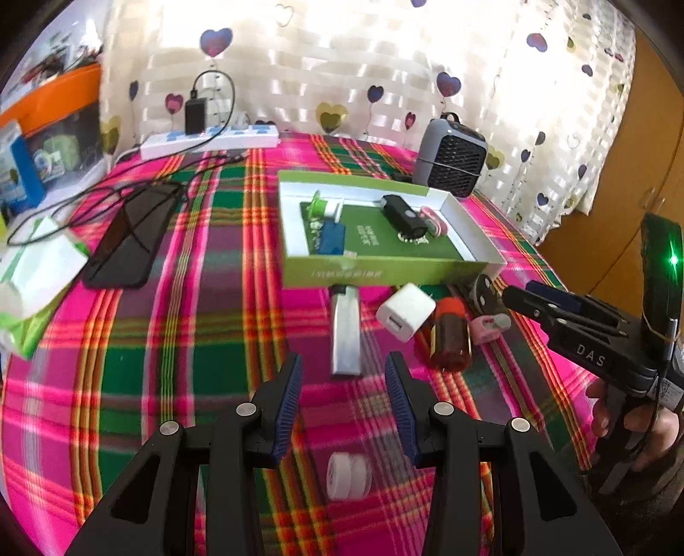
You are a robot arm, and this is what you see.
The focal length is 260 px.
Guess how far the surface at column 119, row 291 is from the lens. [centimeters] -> 16.4 cm
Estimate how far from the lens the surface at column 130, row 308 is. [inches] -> 6.3 in
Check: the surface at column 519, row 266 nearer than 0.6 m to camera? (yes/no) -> Yes
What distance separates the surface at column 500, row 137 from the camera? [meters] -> 0.550 m
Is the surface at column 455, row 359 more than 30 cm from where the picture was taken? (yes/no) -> No
